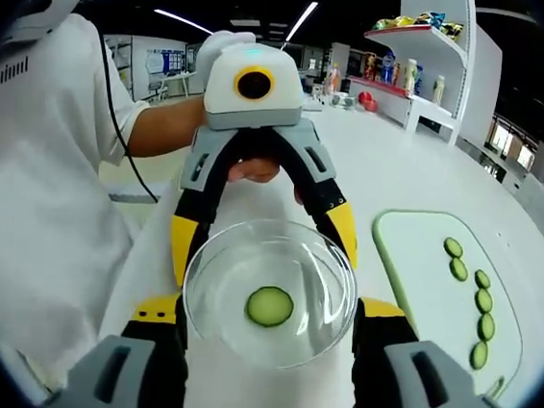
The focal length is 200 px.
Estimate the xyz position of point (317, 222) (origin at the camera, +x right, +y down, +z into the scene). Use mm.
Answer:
(34, 14, 148)

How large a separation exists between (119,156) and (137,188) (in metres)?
0.169

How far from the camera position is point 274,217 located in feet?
0.707

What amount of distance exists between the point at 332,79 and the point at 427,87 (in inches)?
23.58

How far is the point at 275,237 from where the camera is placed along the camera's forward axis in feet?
0.500

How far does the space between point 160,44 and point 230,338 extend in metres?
7.046

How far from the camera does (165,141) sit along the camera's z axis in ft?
0.886

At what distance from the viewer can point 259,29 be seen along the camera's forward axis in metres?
4.586

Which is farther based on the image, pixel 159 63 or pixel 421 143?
pixel 159 63

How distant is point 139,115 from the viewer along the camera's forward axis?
0.262 meters

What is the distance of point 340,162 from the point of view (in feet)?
1.115

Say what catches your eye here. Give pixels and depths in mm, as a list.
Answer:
- cutting board [424,278]: 148 mm

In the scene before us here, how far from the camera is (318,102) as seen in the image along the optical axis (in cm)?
68.6

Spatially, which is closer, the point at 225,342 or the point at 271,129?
the point at 225,342

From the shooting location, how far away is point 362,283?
0.156m

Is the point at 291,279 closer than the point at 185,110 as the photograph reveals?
Yes

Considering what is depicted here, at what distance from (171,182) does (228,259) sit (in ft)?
0.553

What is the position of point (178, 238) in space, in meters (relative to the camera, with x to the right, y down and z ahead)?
(-0.064, 0.023, 0.127)
